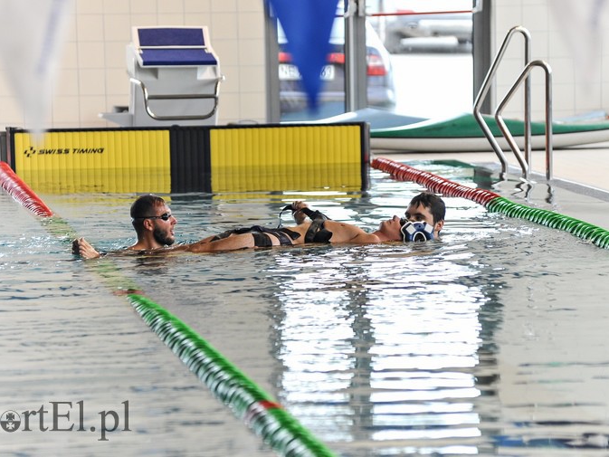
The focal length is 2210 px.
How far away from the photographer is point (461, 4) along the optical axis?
26.6 m

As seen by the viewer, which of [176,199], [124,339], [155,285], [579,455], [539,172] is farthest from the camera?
[539,172]

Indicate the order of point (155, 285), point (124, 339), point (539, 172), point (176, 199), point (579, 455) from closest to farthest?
point (579, 455)
point (124, 339)
point (155, 285)
point (176, 199)
point (539, 172)

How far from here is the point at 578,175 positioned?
762 inches

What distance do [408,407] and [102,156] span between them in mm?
15914

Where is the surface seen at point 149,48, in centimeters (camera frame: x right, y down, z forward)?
(-151, -175, 2157)

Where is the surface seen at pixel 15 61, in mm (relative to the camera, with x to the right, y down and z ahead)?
(-415, -239, 3184)

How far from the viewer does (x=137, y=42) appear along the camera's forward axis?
21.6 metres

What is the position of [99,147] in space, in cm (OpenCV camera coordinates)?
(-196, -78, 2117)

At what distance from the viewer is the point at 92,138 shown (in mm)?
21183

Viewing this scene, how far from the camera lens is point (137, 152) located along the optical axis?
69.5 ft

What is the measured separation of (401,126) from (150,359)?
65.3 feet

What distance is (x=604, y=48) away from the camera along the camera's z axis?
3449 millimetres

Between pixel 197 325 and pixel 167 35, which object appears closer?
pixel 197 325

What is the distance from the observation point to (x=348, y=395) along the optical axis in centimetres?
567

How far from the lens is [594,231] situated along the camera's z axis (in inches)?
451

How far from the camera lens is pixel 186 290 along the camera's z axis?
29.2ft

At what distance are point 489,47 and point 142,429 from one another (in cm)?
2397

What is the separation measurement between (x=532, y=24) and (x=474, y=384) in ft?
74.0

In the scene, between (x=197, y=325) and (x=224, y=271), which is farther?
(x=224, y=271)

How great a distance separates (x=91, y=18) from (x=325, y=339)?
21.0 metres

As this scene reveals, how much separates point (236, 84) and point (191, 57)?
22.4 feet

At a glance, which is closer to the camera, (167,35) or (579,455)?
(579,455)
